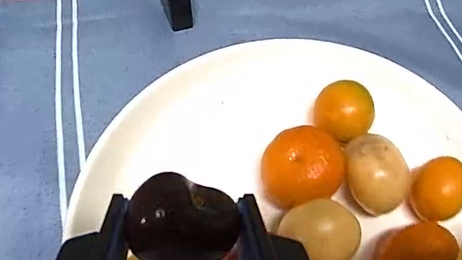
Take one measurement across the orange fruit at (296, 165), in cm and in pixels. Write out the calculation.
Physical span ~ 4.5 cm
Edge pixels: (260, 176), (343, 153)
Span in pixels = sqrt((343 - 260)**2 + (176 - 153)**2) = 86 px
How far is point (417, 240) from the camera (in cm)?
16.5
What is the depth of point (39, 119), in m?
0.256
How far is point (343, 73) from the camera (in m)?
0.244
